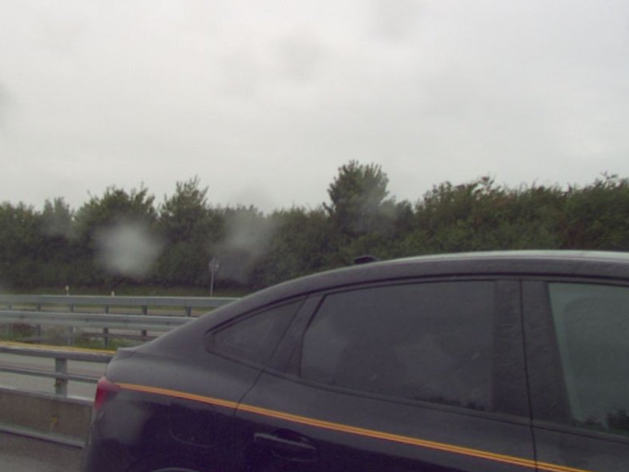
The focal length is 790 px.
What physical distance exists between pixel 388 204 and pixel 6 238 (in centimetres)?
3216

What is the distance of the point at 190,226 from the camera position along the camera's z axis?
5234 cm

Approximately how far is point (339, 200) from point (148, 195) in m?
17.4

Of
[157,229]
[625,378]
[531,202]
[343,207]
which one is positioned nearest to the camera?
[625,378]

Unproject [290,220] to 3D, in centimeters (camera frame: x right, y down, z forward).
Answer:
(-153, -87, 4860)

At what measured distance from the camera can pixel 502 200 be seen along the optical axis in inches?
1642

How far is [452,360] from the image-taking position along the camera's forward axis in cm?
316

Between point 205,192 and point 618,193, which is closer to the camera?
point 618,193

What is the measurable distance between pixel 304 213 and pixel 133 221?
12.9 metres

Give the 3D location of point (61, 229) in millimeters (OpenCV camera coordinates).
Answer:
(-19613, -560, 59708)

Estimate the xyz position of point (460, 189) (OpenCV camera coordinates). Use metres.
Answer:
(7.54, -2.36, 43.58)

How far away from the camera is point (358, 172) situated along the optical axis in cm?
4694

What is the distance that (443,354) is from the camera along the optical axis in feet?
10.8

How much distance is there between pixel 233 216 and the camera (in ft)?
170

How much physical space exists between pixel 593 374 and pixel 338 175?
43313mm

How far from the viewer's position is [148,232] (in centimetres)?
5435

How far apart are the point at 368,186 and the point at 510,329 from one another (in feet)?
142

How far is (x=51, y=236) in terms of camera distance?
193 feet

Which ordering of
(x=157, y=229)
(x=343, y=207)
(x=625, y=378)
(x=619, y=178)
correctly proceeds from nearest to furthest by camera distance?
1. (x=625, y=378)
2. (x=619, y=178)
3. (x=343, y=207)
4. (x=157, y=229)

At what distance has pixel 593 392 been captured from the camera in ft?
11.6

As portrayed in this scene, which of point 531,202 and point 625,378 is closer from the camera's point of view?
point 625,378

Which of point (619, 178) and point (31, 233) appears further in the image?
point (31, 233)

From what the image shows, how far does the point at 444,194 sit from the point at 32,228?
33.0 meters
